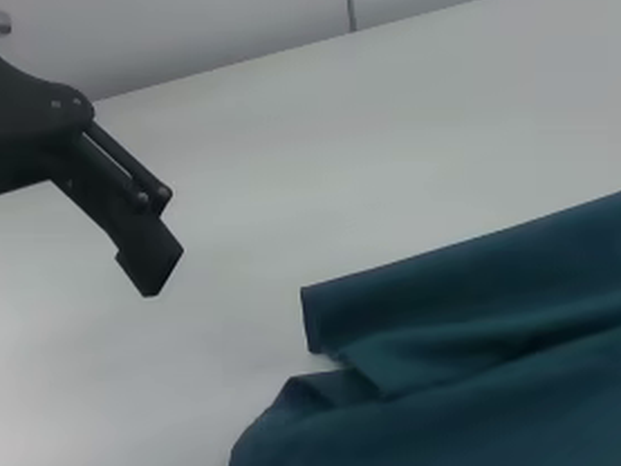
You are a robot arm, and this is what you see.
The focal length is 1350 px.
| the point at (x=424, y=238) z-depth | 63.8 centimetres |
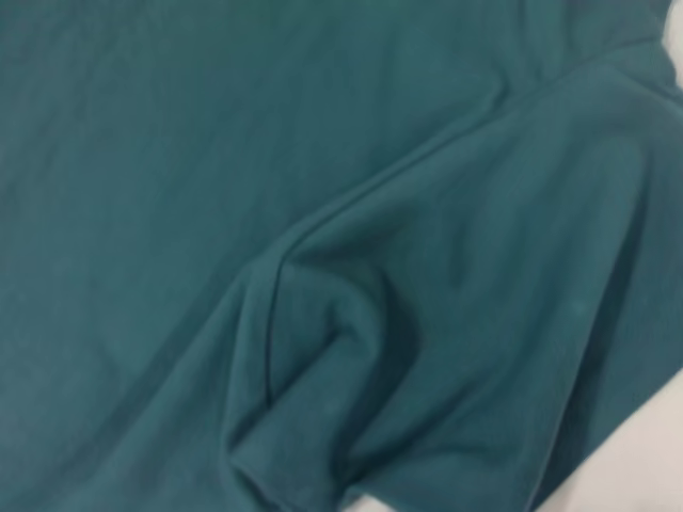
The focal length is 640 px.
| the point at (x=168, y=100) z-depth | 22.3 centimetres |
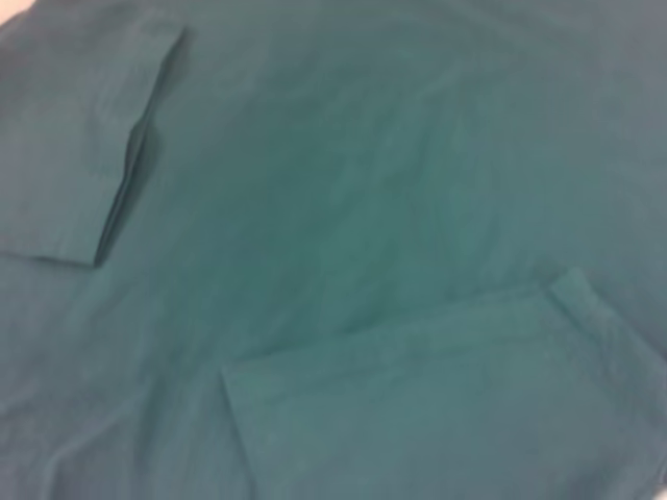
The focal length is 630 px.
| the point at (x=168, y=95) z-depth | 37.8 centimetres |
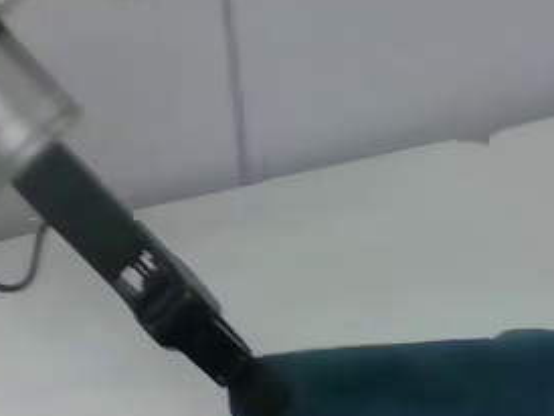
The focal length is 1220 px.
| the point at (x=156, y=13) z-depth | 79.8 centimetres |
